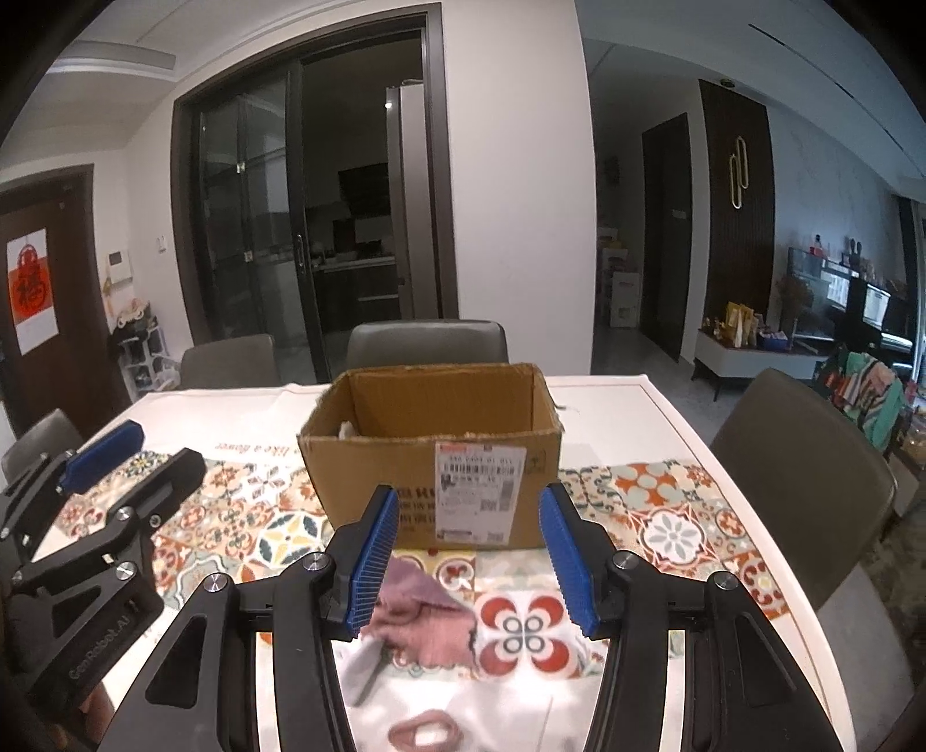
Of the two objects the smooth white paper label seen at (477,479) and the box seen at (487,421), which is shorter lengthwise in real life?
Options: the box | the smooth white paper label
the smooth white paper label
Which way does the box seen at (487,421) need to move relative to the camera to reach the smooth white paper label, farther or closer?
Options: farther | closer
closer
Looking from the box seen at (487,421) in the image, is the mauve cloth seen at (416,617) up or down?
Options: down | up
down
